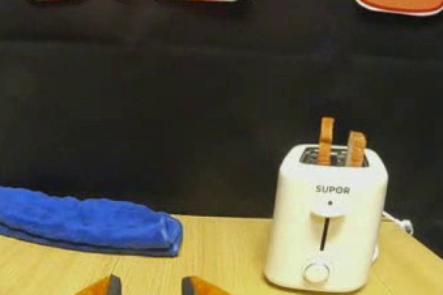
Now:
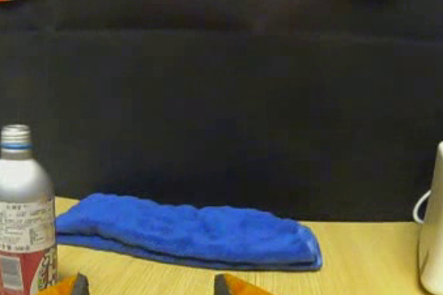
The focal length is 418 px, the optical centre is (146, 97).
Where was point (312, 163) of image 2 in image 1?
[178, 162]
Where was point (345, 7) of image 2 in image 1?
[209, 23]
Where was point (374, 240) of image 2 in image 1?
[237, 233]
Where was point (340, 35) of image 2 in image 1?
[200, 48]
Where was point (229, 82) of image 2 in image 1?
[102, 89]
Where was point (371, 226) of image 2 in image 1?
[239, 220]
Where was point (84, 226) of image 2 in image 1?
out of view
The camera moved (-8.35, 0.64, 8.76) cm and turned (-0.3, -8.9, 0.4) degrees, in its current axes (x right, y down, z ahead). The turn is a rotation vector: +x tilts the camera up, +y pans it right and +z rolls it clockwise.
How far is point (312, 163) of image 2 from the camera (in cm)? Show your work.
Match in image 1: (178, 162)
Lens distortion: too large to triangulate
Estimated depth ≈ 55.6 cm
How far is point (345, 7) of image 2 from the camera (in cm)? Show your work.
Match in image 1: (209, 23)
Lens distortion: too large to triangulate
Estimated depth ≈ 49.8 cm
